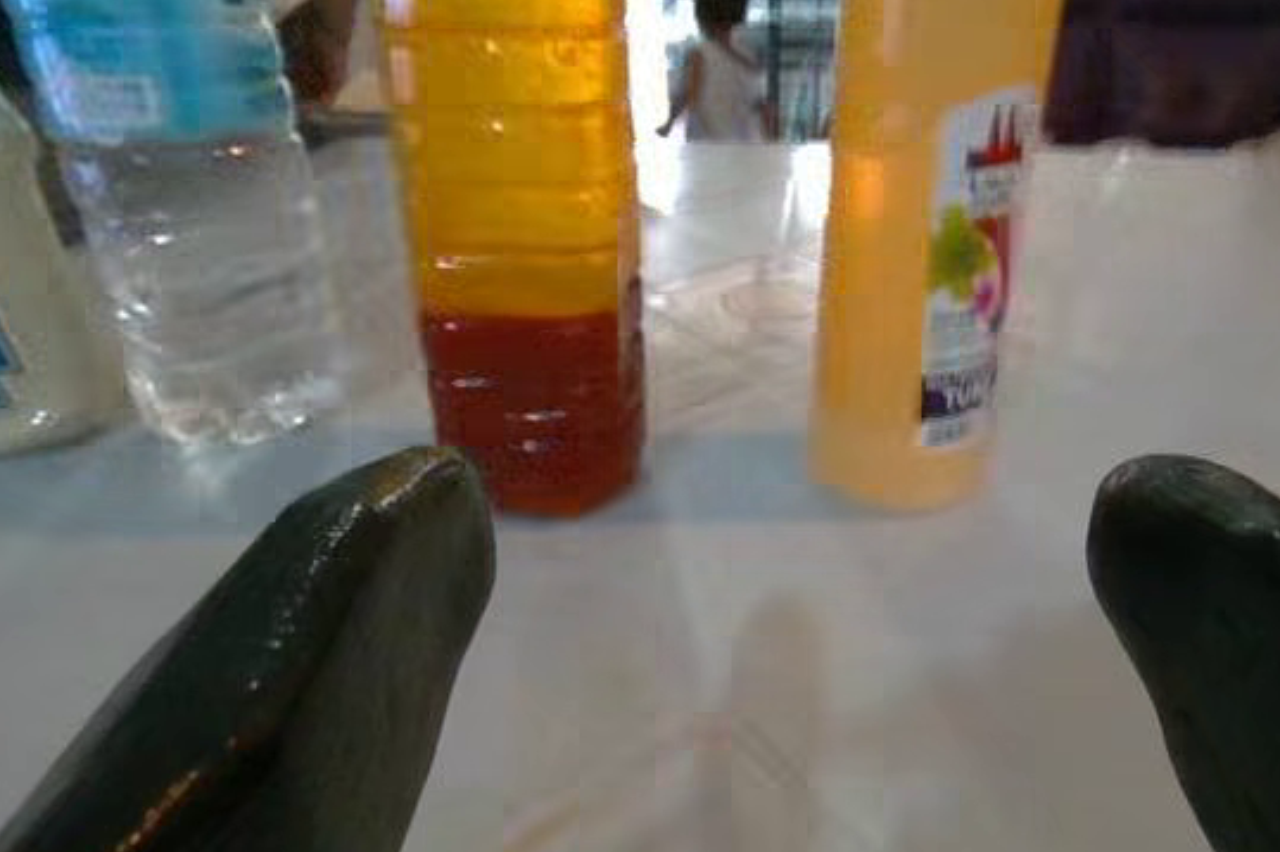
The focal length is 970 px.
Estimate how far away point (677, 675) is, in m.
0.208
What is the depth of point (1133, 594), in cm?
9.2
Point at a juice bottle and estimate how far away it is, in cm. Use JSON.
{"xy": [514, 188], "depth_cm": 23.6}
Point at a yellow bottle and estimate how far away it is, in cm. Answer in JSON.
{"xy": [934, 188], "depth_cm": 24.1}
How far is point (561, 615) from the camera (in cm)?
22.6
